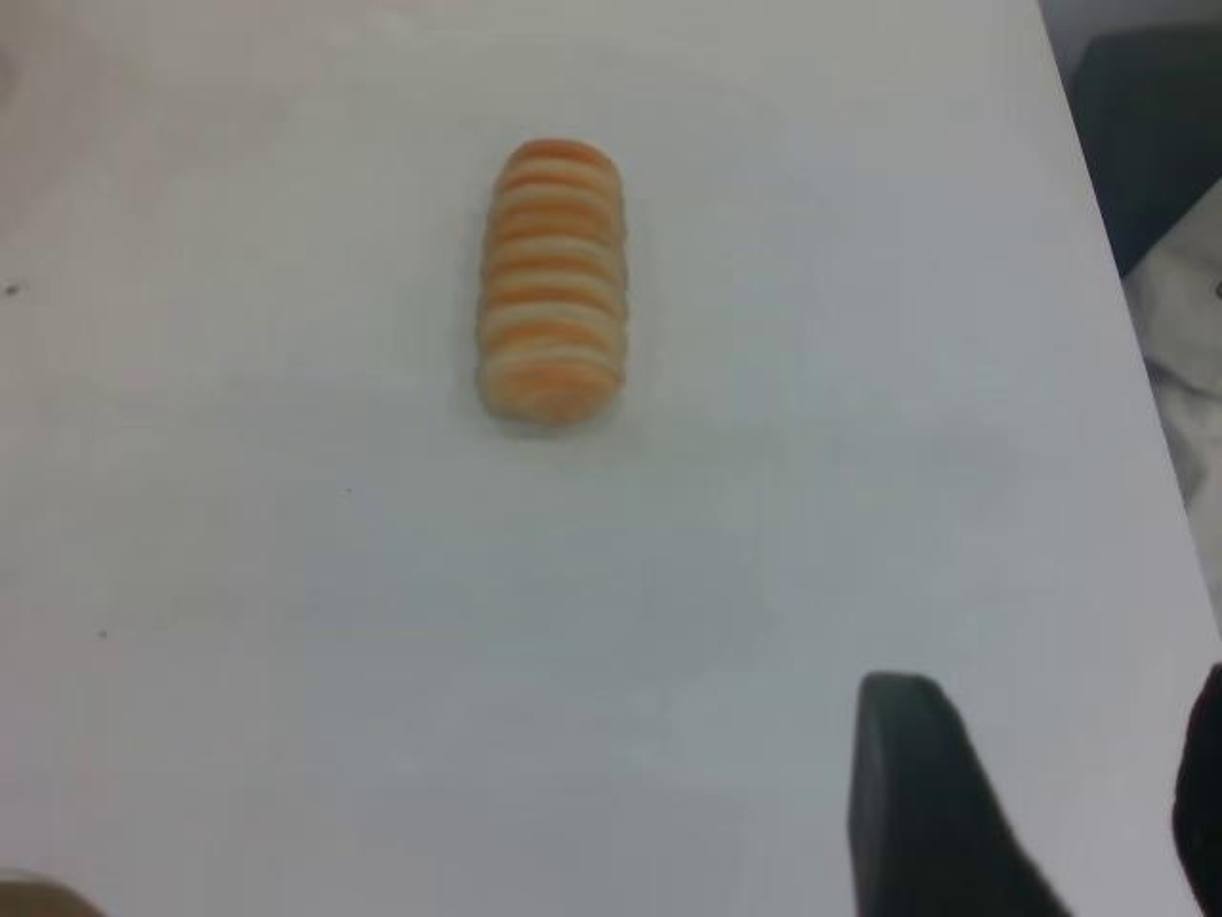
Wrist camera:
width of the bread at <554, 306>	6.1cm
